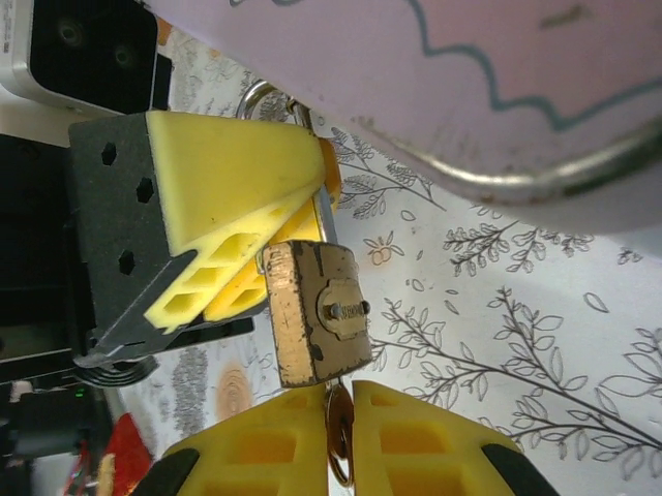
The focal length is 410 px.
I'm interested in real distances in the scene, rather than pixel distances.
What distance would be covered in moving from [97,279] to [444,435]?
86 millimetres

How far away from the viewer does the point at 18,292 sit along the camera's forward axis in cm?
11.2

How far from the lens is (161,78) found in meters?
0.161

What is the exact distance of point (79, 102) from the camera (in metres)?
0.137

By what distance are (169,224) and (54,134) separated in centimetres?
9.6

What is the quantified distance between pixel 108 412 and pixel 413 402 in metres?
0.407

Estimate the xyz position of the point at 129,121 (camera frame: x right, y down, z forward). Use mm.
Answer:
(-48, -30, 94)

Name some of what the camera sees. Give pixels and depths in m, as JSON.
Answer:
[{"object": "keyway", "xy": [344, 309], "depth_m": 0.079}, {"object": "key", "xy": [337, 432], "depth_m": 0.079}]

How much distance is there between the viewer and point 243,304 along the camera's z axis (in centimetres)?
12.9

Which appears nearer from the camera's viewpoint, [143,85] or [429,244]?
[429,244]

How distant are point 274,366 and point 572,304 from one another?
0.424ft

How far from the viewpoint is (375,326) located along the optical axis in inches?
5.52

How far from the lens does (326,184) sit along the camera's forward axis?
100mm

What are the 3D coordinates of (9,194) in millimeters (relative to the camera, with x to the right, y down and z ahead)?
(-87, -14, 107)

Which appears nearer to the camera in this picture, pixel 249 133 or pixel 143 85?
pixel 249 133

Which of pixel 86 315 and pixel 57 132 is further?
pixel 57 132

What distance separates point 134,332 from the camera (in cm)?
10.3

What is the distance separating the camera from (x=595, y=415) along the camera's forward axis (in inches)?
3.45
